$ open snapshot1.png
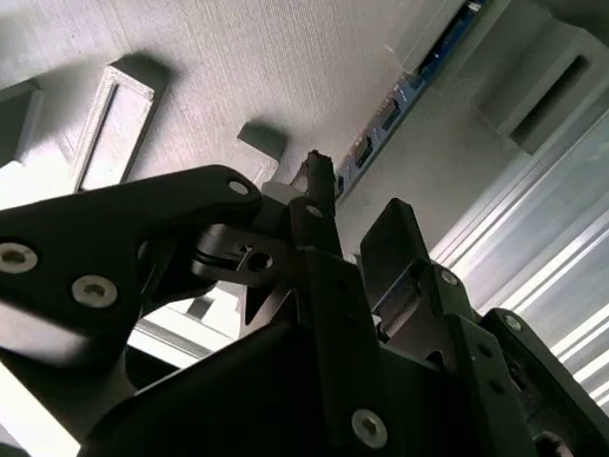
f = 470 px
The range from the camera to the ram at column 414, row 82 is 0.139 meters.
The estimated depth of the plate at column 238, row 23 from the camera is 0.153 meters.
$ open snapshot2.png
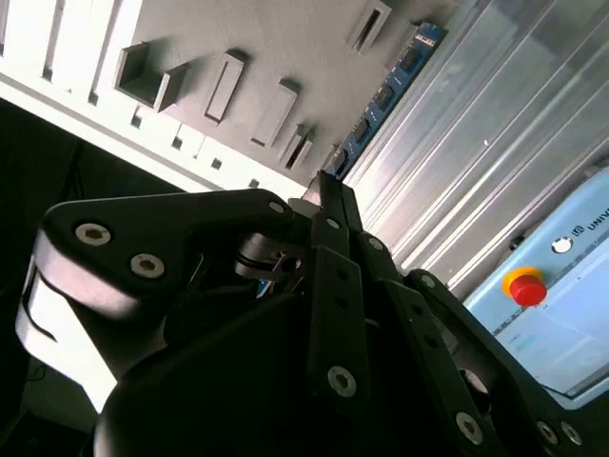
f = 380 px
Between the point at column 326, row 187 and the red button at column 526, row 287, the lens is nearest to the point.
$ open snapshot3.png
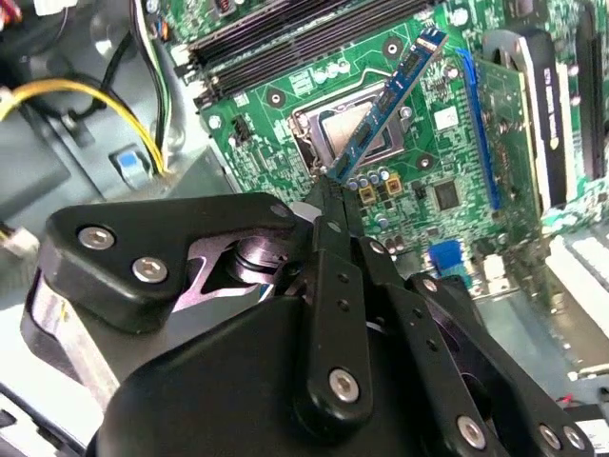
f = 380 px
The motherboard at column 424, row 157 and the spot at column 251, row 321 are 0.206 meters apart.
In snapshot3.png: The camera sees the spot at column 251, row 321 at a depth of 0.079 meters.
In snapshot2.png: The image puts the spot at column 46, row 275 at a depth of 0.071 meters.
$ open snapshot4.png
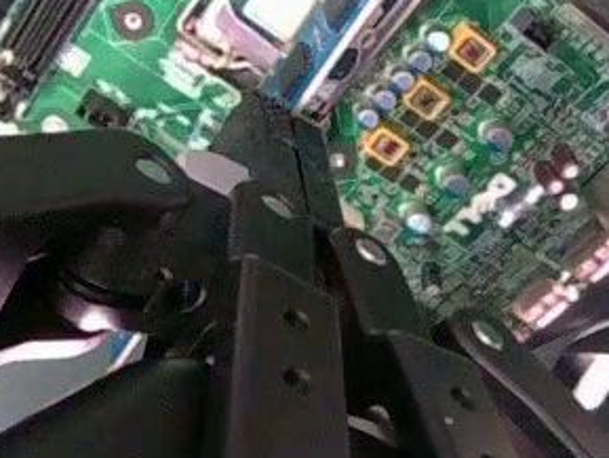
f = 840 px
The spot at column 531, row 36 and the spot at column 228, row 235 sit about 0.155 meters from each other.
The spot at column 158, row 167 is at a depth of 0.118 meters.
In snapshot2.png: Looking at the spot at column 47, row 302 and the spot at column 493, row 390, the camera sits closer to the spot at column 47, row 302.
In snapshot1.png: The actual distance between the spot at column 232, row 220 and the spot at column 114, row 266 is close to 0.034 meters.
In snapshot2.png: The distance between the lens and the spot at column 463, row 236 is 0.382 meters.
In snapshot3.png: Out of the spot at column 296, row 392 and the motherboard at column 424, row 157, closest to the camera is the spot at column 296, row 392.
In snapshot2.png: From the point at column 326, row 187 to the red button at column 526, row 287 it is 0.275 meters.
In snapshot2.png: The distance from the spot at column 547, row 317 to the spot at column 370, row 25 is 0.337 meters.
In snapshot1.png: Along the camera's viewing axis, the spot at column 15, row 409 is 0.068 meters out.
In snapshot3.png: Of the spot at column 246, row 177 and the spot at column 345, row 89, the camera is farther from the spot at column 246, row 177.
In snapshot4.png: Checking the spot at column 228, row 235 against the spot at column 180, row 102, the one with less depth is the spot at column 228, row 235.
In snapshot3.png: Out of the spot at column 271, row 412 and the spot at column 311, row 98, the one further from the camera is the spot at column 311, row 98.
